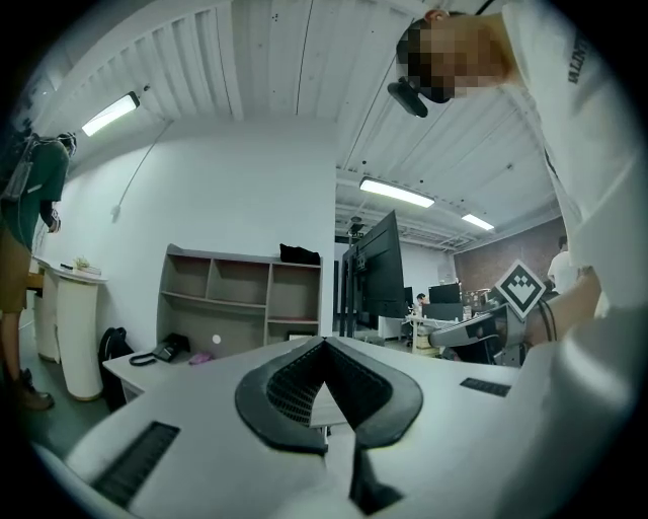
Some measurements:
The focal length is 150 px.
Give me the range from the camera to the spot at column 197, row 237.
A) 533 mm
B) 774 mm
B)

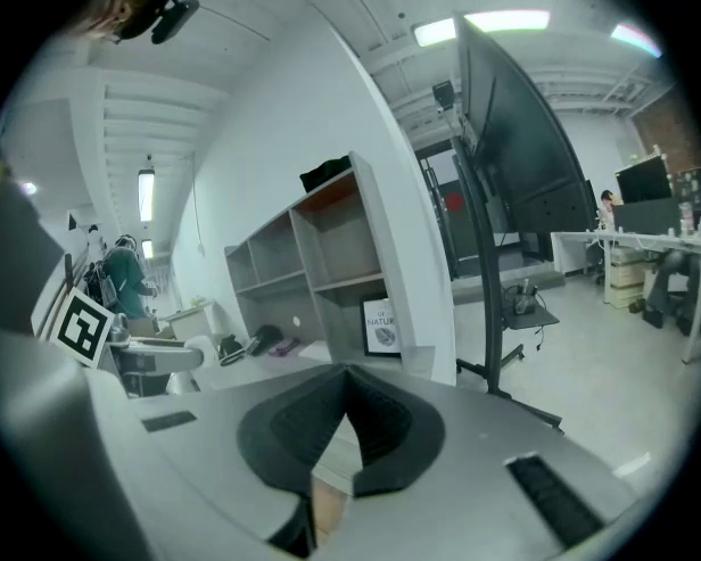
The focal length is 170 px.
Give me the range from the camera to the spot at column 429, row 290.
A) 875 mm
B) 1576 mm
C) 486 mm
C)

